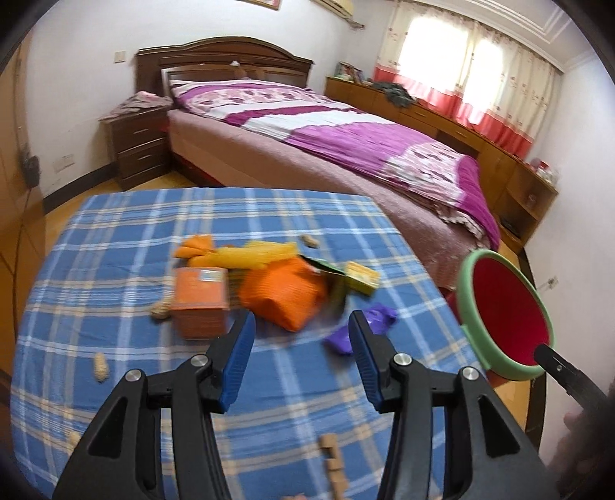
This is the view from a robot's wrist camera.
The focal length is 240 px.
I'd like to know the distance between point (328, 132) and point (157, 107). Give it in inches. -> Straight line: 46.1 inches.
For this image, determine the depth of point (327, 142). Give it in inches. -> Around 33.7 inches.
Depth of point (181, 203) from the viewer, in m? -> I'd say 0.326 metres.
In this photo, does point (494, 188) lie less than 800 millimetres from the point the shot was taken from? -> No
